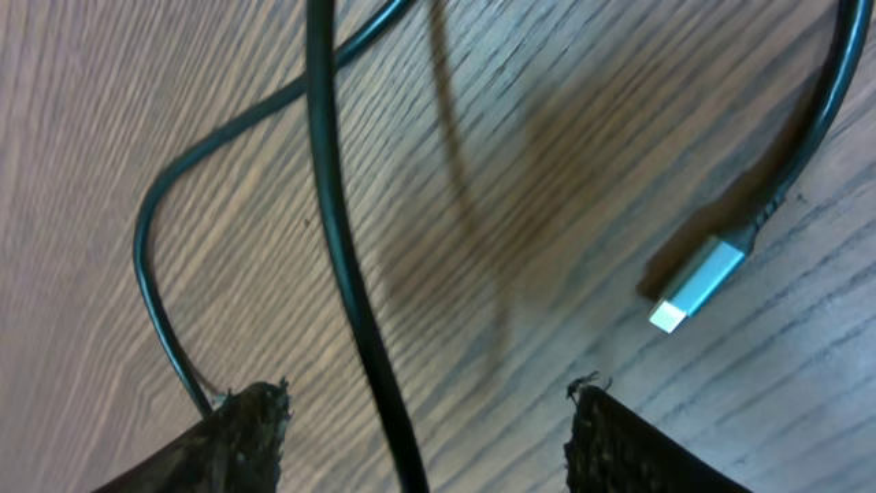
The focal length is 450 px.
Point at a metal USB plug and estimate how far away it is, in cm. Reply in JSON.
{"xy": [722, 254], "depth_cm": 10.7}
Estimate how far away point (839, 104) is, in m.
0.097
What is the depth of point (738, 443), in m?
0.129
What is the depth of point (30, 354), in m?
0.230
